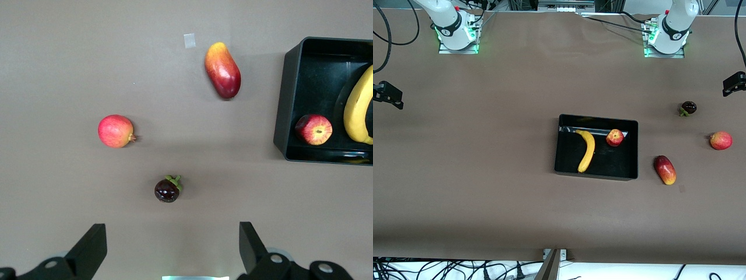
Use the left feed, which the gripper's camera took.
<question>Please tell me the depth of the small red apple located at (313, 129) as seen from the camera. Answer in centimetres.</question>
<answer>Maybe 49 centimetres.</answer>
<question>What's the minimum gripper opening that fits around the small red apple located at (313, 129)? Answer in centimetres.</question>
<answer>I'd put it at 7 centimetres.</answer>
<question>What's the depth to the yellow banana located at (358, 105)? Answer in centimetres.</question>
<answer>About 50 centimetres from the camera.</answer>
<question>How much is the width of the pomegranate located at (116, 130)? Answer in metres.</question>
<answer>Probably around 0.08 metres.</answer>
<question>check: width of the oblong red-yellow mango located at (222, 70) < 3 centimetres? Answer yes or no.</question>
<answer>no</answer>
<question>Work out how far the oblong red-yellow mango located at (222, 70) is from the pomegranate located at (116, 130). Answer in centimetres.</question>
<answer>About 26 centimetres apart.</answer>
